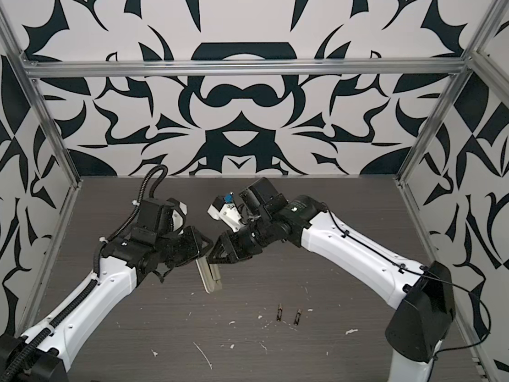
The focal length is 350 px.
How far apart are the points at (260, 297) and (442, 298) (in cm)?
50.7
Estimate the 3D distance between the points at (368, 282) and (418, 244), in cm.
65.0
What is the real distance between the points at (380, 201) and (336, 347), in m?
0.573
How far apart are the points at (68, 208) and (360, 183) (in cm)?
104.1
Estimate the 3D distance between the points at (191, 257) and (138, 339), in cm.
30.6
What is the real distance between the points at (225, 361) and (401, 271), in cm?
50.8
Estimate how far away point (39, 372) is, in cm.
40.1
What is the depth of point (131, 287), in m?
0.566
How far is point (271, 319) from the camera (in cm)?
90.1
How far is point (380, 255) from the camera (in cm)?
51.6
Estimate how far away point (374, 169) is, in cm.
124.1
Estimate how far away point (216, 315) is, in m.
0.913
